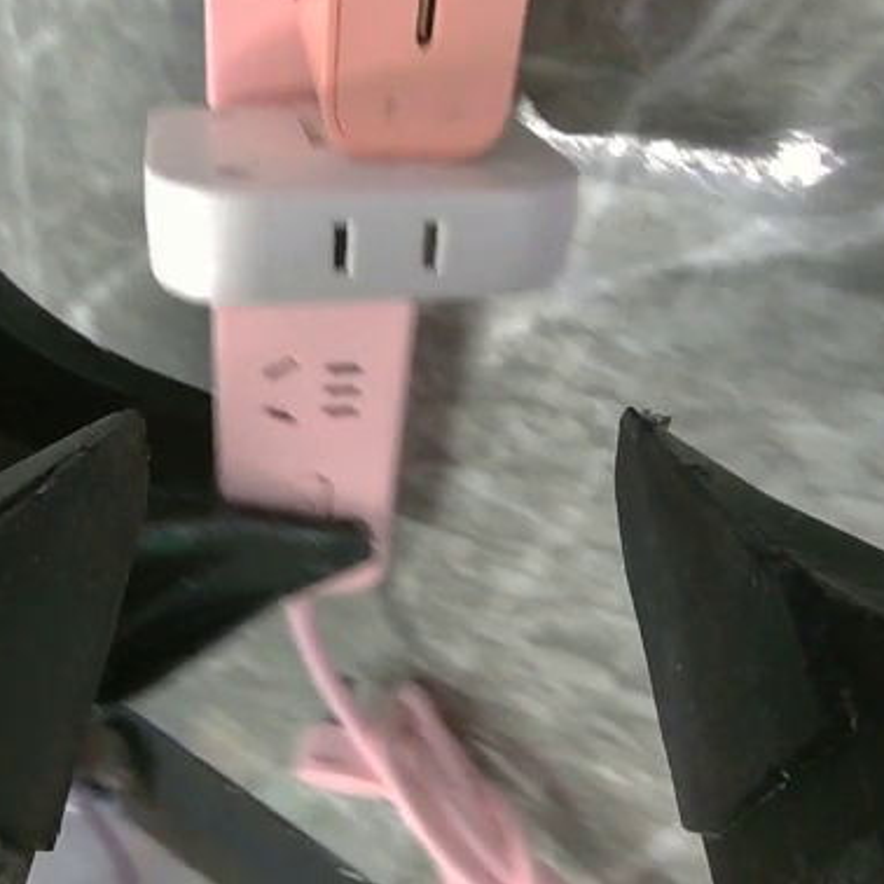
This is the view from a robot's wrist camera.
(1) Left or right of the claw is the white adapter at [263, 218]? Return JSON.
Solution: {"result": "left"}
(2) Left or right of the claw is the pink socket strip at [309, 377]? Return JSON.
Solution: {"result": "left"}
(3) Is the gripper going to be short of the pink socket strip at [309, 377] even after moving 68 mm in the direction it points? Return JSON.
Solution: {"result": false}
